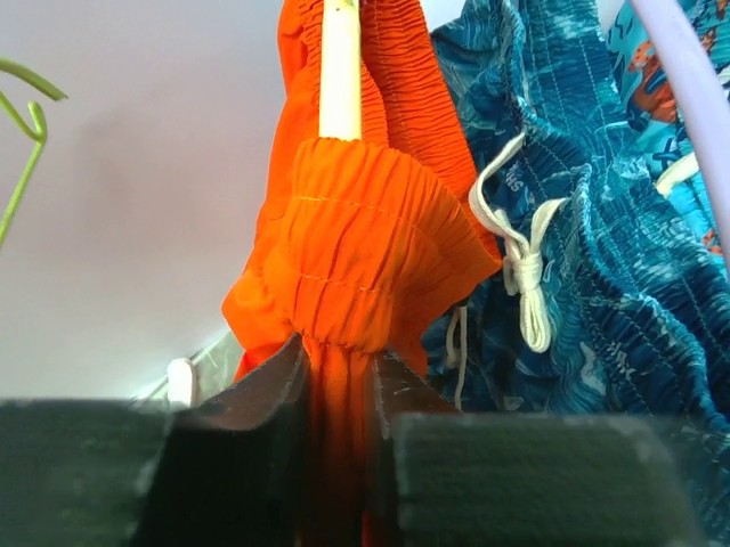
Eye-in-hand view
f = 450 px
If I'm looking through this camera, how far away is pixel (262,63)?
0.49 meters.

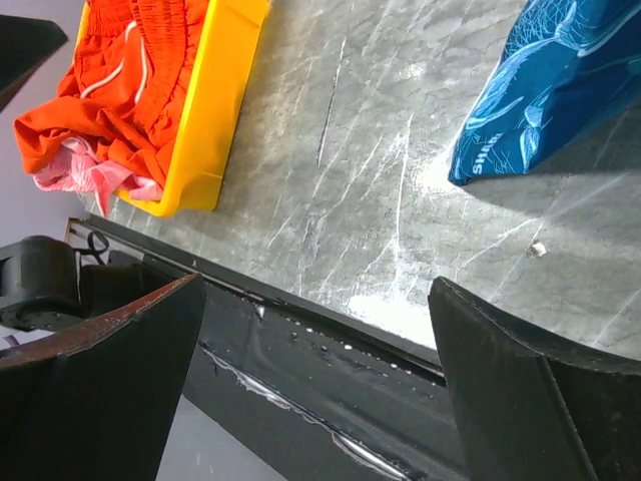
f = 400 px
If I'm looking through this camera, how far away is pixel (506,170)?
0.19 meters.

